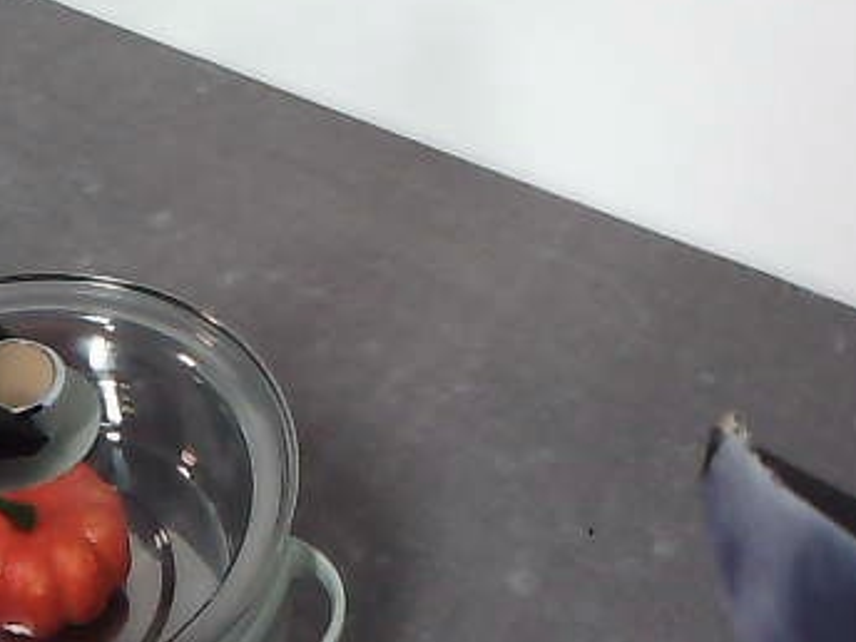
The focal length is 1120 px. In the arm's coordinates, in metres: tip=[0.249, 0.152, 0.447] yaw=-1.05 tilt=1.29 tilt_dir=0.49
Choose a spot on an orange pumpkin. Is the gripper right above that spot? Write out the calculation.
Orange pumpkin: at (43, 556)
Spot straight below the gripper: below the image
Gap right in the image: about -0.081 m
Gap up in the image: about 0.215 m
Image right, in the arm's axes = (cos(yaw), sin(yaw)) = (cos(-1.05), sin(-1.05)) = (0.498, -0.867)
Image up, in the arm's axes = (-sin(yaw), cos(yaw)) = (0.867, 0.498)
Move = gap right * image right + gap up * image up = -0.081 * (0.498, -0.867) + 0.215 * (0.867, 0.498) = (0.146, 0.177) m
Goal = tip + move = (0.249, 0.152) + (0.146, 0.177) = (0.395, 0.329) m
Distance to move = sqrt(0.146^2 + 0.177^2) = 0.229 m
Lined up (within 0.02 m)? 0.229 >= 0.02, so no
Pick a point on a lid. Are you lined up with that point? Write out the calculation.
Lid: at (175, 396)
Spot straight below the gripper: below the image
Gap right in the image: about -0.035 m
Gap up in the image: about 0.307 m
Image right, in the arm's axes = (cos(yaw), sin(yaw)) = (cos(-1.05), sin(-1.05)) = (0.498, -0.867)
Image up, in the arm's axes = (-sin(yaw), cos(yaw)) = (0.867, 0.498)
Move = gap right * image right + gap up * image up = -0.035 * (0.498, -0.867) + 0.307 * (0.867, 0.498) = (0.249, 0.183) m
Goal = tip + move = (0.249, 0.152) + (0.249, 0.183) = (0.498, 0.335) m
Distance to move = sqrt(0.249^2 + 0.183^2) = 0.309 m
Lined up (within 0.02 m)? 0.309 >= 0.02, so no
